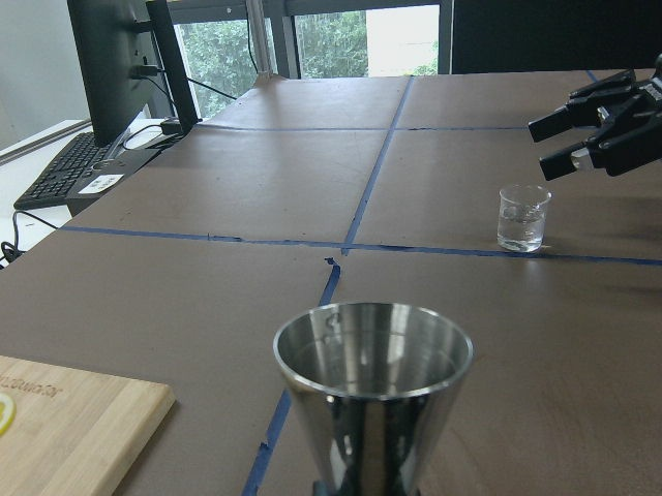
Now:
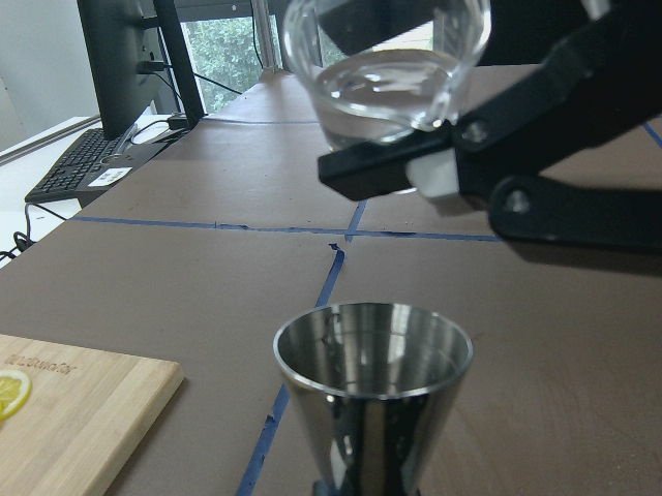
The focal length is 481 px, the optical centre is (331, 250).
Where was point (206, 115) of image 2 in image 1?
[200, 120]
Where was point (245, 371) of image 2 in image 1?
[238, 394]
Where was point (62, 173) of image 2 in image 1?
[53, 178]
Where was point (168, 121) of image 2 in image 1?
[161, 125]
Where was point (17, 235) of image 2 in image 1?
[4, 244]
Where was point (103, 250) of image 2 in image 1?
[93, 262]
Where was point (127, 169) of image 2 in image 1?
[119, 177]
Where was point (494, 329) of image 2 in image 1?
[495, 350]
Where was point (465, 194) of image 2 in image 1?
moved
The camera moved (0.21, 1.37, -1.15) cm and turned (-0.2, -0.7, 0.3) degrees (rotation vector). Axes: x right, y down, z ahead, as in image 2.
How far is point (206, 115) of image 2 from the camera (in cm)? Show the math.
In image 1: (200, 120)
Lens distortion: small
Corrected for the turn = (200, 120) rotated by (0.2, 0.7, -0.3) degrees = (205, 119)
Disparity in y = 119 - 115 = 4 px, too small to triangulate
Depth ≈ 108.1 cm
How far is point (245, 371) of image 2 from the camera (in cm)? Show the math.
In image 1: (238, 394)
Lens distortion: small
Corrected for the turn = (238, 394) rotated by (0.2, 0.7, -0.3) degrees = (245, 392)
Disparity in y = 392 - 371 = 21 px
Pixels from centre = 392 - 250 = 142 px
Depth = (focal length × move down - pixels from centre × move ahead) / disparity = (481 × 1.37 - 142 × (-1.15)) / 21 = (658.97 - (-163.3)) / 21 = 822.27 / 21 = 39.2 cm
